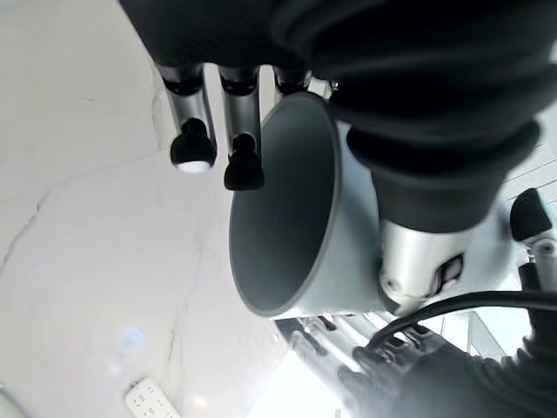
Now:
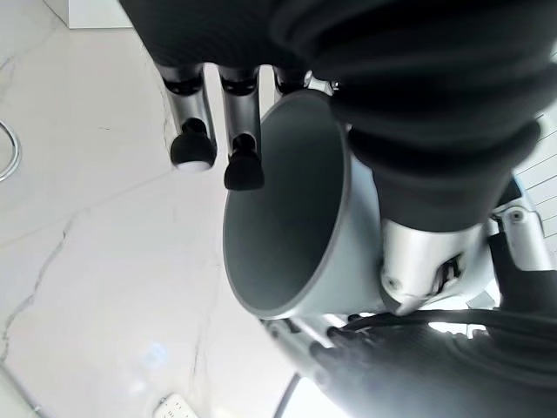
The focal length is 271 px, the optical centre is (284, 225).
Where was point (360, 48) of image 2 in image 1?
on the gripper
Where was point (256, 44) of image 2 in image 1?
on the gripper
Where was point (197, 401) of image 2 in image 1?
[172, 386]
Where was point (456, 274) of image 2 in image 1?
on the gripper
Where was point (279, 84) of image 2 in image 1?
on the gripper
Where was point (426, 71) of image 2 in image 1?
on the gripper
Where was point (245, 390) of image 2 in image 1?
[222, 378]
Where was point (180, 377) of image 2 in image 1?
[155, 362]
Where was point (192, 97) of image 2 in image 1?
on the gripper
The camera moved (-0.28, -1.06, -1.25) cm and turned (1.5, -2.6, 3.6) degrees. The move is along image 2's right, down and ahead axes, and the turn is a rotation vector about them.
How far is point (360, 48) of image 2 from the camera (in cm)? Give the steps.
In image 1: it moves with the camera, so can't triangulate
Depth by eye ≈ 5.1 cm
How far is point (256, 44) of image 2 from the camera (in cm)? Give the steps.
In image 1: it moves with the camera, so can't triangulate
Depth by eye ≈ 6.6 cm
